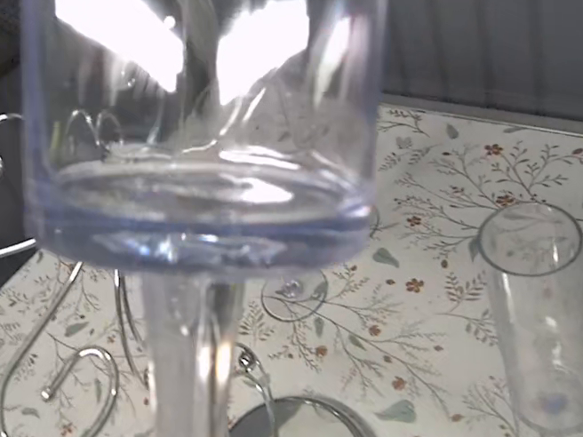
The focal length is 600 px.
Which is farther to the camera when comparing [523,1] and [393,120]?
[393,120]

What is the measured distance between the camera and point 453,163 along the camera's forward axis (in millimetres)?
722

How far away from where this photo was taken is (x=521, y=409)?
1.285ft

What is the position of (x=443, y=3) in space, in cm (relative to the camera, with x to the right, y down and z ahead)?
(17.3, -23.9, 72.4)

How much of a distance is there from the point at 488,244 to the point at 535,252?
21 mm

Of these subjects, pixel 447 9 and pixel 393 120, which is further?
pixel 393 120

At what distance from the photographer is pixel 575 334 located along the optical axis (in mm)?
337

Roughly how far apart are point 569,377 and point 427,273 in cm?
27.4

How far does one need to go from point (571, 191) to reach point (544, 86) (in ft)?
0.468

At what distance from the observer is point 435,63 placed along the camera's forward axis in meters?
0.796

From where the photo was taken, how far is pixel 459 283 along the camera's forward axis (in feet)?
2.008

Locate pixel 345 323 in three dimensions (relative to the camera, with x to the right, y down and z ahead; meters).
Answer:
(0.046, 0.094, 0.617)

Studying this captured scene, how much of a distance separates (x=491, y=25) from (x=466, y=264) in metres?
0.269

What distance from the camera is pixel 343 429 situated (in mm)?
535

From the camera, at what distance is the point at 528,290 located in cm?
31.2

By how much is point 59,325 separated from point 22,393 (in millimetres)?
88

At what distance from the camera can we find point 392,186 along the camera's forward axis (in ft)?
2.385

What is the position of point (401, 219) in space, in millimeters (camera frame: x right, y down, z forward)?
(113, -2, 686)

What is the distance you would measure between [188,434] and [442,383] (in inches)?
19.57

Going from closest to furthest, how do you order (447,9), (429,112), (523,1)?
(523,1), (447,9), (429,112)

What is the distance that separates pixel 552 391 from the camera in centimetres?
36.5

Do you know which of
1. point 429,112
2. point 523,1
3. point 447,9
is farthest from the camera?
point 429,112
